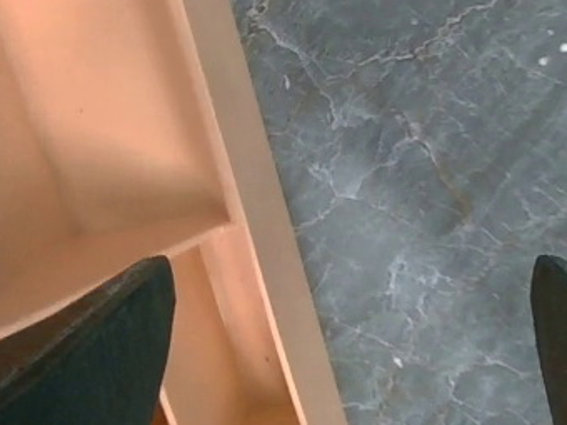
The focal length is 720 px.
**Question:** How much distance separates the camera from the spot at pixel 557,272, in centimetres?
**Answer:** 12.8 cm.

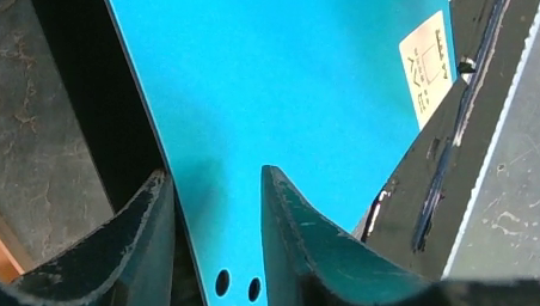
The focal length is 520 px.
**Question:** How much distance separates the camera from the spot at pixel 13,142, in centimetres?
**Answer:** 24.9 cm.

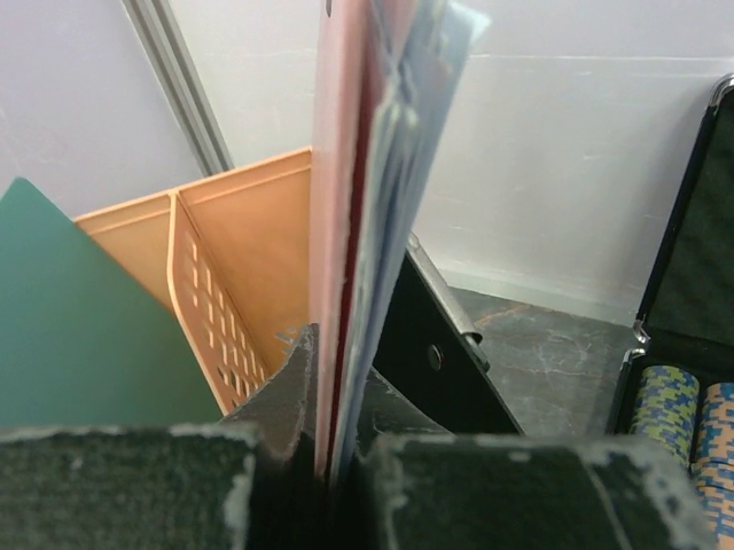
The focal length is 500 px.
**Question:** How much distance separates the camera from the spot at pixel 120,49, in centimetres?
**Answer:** 47.3 cm.

